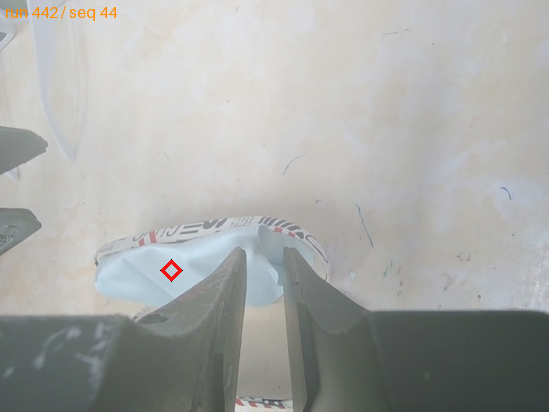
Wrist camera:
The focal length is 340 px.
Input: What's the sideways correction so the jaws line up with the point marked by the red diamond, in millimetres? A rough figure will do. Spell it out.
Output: left by fifty-two millimetres
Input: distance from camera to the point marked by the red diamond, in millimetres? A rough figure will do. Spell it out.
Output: one hundred eighty-four millimetres
